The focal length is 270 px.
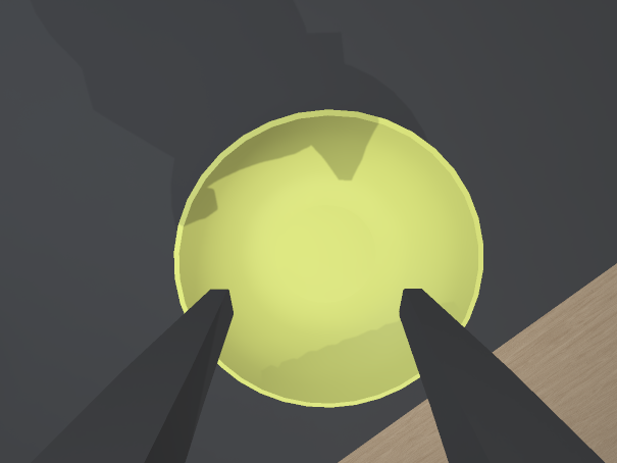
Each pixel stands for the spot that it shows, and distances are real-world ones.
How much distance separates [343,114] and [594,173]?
0.198m

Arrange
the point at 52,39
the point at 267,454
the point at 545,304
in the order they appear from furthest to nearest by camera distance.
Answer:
the point at 267,454 > the point at 545,304 > the point at 52,39

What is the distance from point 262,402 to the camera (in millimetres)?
229

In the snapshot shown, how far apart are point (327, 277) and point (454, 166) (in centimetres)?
12.3

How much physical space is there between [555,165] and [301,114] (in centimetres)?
19.0

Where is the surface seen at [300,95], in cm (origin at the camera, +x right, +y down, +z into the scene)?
(-0.6, -9.3, 18.6)

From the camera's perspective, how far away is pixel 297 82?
184mm

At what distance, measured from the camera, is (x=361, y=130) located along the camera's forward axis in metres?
0.154

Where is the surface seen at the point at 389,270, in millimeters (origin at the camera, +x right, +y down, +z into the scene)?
(61, 29, 203)

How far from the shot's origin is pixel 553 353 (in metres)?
0.989

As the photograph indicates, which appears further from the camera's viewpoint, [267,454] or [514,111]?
[267,454]

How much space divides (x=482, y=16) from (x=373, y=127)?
0.387ft

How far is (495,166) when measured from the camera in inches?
7.63

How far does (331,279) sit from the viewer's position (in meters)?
0.205

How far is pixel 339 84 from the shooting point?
0.184m

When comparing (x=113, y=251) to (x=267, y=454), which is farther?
(x=267, y=454)

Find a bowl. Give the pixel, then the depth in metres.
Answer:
[327,253], 0.201 metres

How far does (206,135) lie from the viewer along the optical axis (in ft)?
0.625
